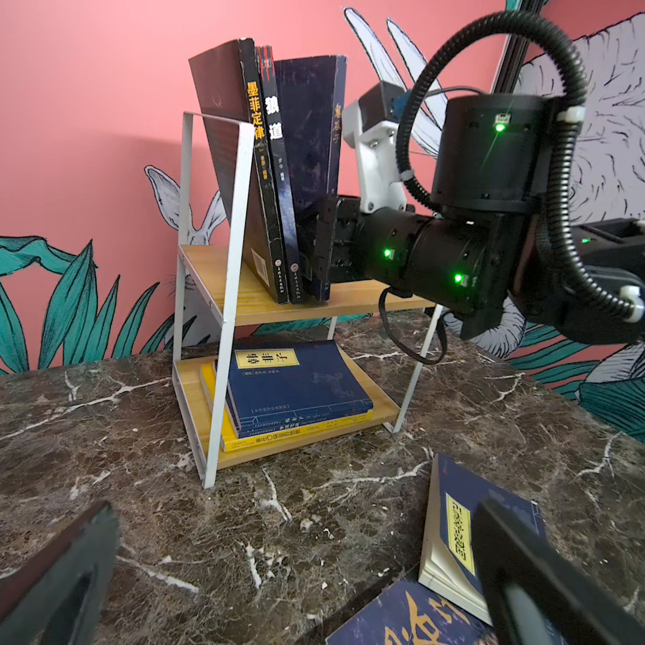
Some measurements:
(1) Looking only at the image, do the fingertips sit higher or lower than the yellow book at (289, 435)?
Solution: lower
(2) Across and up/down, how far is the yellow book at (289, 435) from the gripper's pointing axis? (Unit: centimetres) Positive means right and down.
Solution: 0.3, 24.2
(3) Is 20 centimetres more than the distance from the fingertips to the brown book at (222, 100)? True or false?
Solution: false
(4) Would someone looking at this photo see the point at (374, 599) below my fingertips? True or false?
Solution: true
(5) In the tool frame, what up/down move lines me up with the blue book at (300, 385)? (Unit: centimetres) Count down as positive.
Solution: 21.5
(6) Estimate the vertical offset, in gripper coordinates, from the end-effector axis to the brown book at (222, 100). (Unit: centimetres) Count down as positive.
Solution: -10.0
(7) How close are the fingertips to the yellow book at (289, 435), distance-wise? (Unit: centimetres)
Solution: 36.7
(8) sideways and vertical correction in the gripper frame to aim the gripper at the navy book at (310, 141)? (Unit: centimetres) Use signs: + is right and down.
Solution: 2.2, -7.0
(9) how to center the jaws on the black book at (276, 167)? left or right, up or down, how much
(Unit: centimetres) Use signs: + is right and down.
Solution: -0.8, -5.1
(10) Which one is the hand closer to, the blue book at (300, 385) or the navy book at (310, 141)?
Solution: navy book
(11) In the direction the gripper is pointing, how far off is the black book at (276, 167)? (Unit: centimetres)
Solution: 26.6
